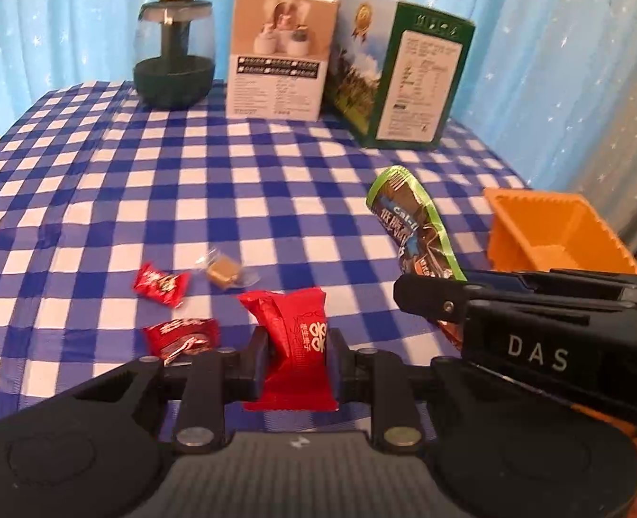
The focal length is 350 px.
From where this photo was taken, how far away is the surface at [299, 134]? Reply in plain English. The range from the camera to the surface at [299, 134] is 0.443 m.
Between the green box located at [404, 77] and the checked tablecloth located at [167, 196], which is at greater depth? Reply in plain English. Comparing how far the green box located at [404, 77] and the checked tablecloth located at [167, 196] are from the camera, the farther is the green box.
Can you measure the checked tablecloth located at [167, 196] to the green box located at [404, 77]? Reply in plain English. The straight-line distance between the checked tablecloth located at [167, 196] and the green box located at [404, 77] is 0.308 m.
At what distance from the camera does the white box located at [283, 51] appear? Reply in plain English. Looking through the camera, the white box located at [283, 51] is about 0.403 m away.
I'd like the distance from the camera to the large red snack packet located at [297, 345]. Reply in plain English. The image puts the large red snack packet located at [297, 345] at a depth of 0.142 m.
How far apart, point to point, are the white box located at [283, 51] and the large red snack packet located at [297, 345]? Reply in plain English. The Euclidean distance from the white box located at [283, 51] to the large red snack packet located at [297, 345] measures 0.402 m.
